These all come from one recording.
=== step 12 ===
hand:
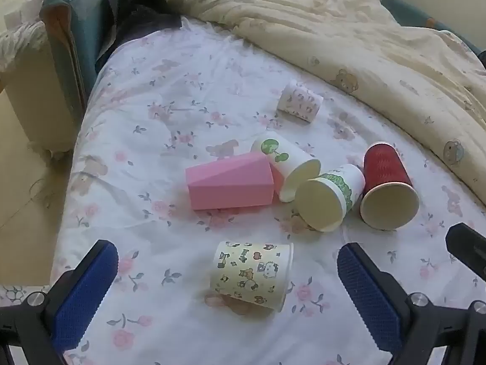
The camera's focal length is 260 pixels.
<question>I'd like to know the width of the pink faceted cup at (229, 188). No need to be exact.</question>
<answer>6 cm</answer>
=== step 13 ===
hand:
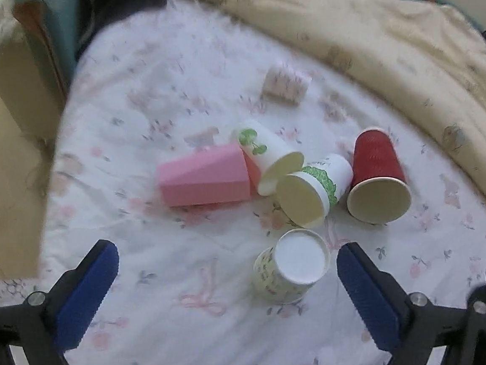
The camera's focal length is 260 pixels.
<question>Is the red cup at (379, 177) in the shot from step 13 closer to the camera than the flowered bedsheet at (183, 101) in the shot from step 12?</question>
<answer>yes</answer>
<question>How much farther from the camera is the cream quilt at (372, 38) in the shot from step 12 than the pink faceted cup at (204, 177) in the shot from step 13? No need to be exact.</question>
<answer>43 cm</answer>
